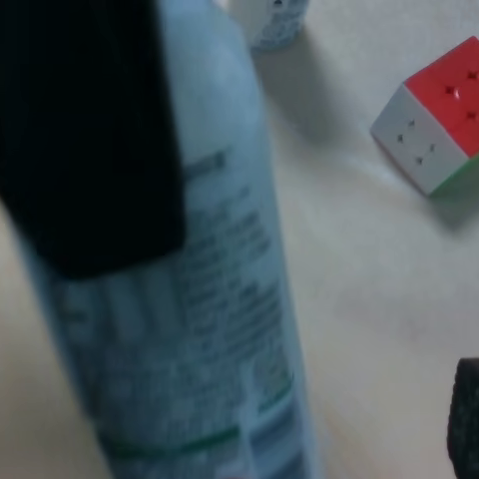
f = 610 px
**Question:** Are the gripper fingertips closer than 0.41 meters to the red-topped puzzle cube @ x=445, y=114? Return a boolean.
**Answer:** True

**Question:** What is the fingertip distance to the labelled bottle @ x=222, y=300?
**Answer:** Estimated at 2.5 centimeters.

